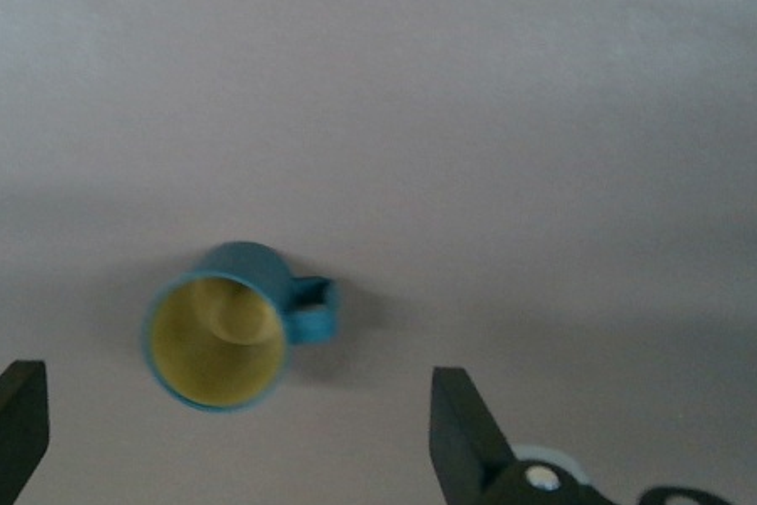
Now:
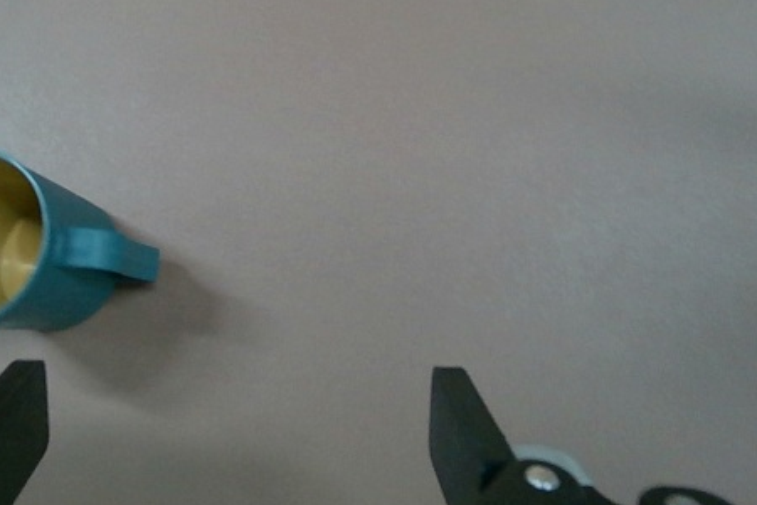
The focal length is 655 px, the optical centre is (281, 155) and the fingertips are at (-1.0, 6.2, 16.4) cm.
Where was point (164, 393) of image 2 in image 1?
[355, 375]
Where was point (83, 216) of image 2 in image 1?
[278, 283]
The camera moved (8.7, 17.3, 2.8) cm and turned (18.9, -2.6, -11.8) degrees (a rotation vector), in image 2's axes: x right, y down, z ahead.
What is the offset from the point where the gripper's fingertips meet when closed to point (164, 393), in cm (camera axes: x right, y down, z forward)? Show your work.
Match in image 1: (355, 375)
Lens distortion: small
With the camera's turn undone = (355, 375) rotated by (-18.9, 2.6, 11.8) degrees = (321, 675)
Shift in y = 675 - 393 = 282 px
Pixels from centre = 675 - 155 = 520 px
Depth = (focal length * move down - pixels from centre * move ahead) / shift = (655 * 17.3 - 520 * 2.8) / 282 = (11331.5 - 1456) / 282 = 9875.5 / 282 = 35.0 cm
Right of the camera = (x - centre x) * depth / focal length = (164 - 281) * 35.0 / 655 = -6.3 cm
Down from the camera = (y - centre y) * depth / focal length = (393 - 155) * 35.0 / 655 = 12.7 cm
From the fingertips = (right, down, depth) - fingertips = (-6.3, 12.7, 35.0) - (-1.0, 6.2, 16.4) = (-5.3, 6.5, 18.6) cm
Would closing now pinch that exact spot? no
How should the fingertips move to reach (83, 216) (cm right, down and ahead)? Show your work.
Match in image 1: (278, 283)
Lens distortion: small
With the camera's turn undone = (278, 283) rotated by (-18.9, 2.6, 11.8) degrees = (255, 530)
Shift in y = 530 - 216 = 314 px
Pixels from centre = 530 - 155 = 375 px
Depth = (focal length * move down - pixels from centre * move ahead) / shift = (655 * 17.3 - 375 * 2.8) / 314 = (11331.5 - 1050) / 314 = 10281.5 / 314 = 32.7 cm
Right of the camera = (x - centre x) * depth / focal length = (83 - 281) * 32.7 / 655 = -9.9 cm
Down from the camera = (y - centre y) * depth / focal length = (216 - 155) * 32.7 / 655 = 3.0 cm
From the fingertips = (right, down, depth) - fingertips = (-9.9, 3.0, 32.7) - (-1.0, 6.2, 16.4) = (-8.9, -3.2, 16.3) cm
Would closing now pinch that exact spot? no
